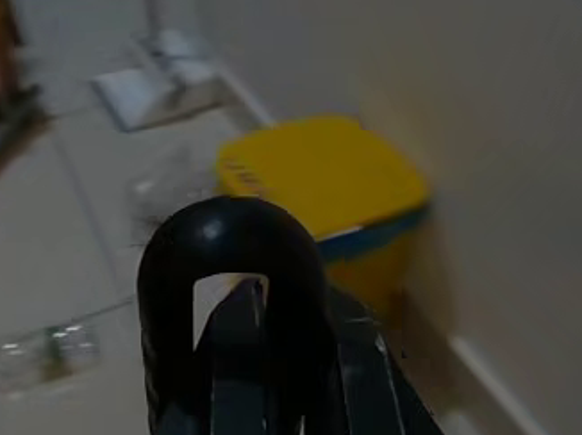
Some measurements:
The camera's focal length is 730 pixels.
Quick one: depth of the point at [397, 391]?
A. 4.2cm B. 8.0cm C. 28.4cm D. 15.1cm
B. 8.0cm
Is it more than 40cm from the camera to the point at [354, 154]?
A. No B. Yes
B. Yes
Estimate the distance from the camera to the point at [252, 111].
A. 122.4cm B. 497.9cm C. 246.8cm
A. 122.4cm
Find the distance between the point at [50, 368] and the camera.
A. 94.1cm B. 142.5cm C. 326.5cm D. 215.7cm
A. 94.1cm
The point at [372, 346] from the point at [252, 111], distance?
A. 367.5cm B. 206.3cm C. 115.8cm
C. 115.8cm
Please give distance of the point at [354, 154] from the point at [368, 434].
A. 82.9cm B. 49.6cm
A. 82.9cm
